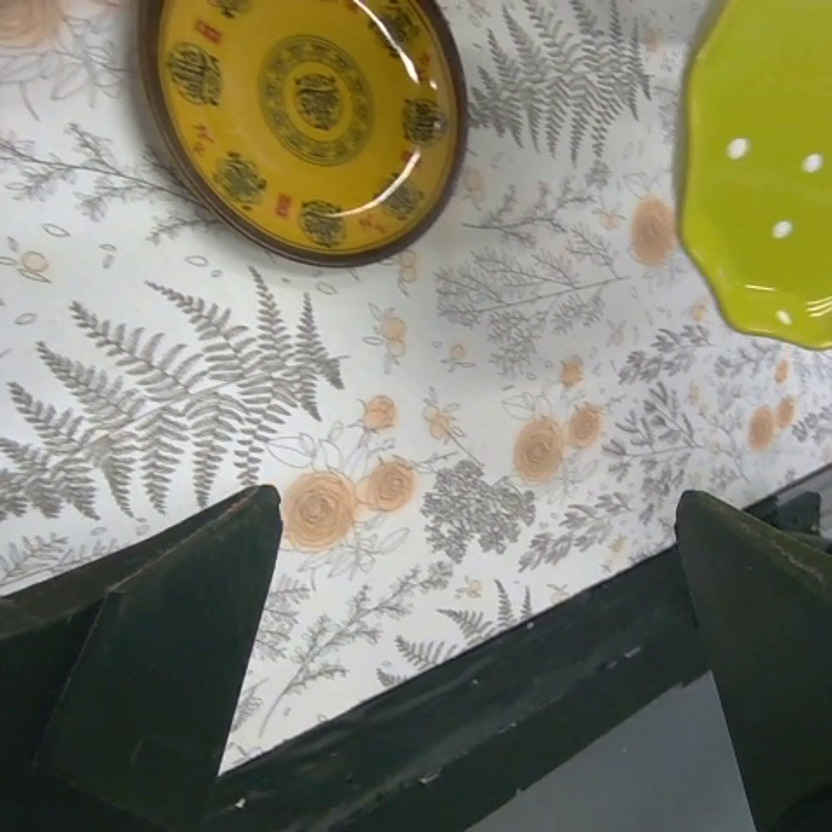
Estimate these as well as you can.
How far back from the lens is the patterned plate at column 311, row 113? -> 303 millimeters.
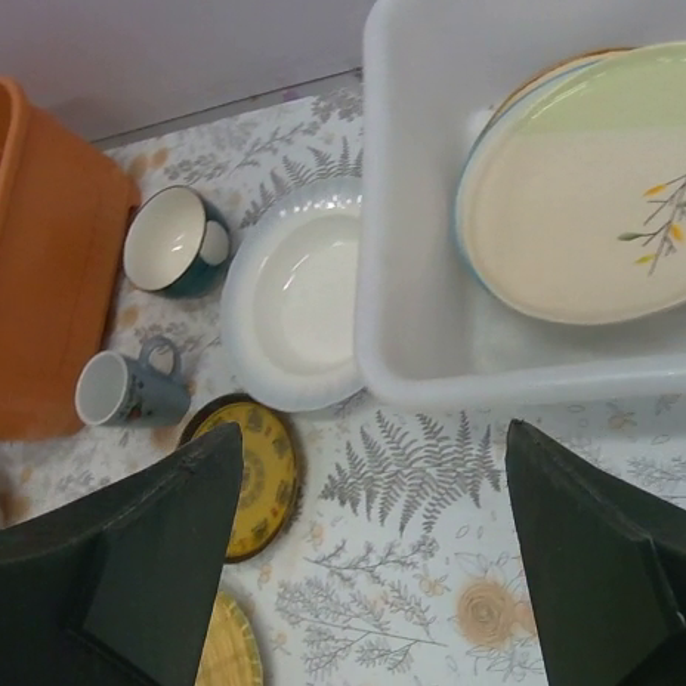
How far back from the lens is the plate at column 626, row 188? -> 371 millimeters.
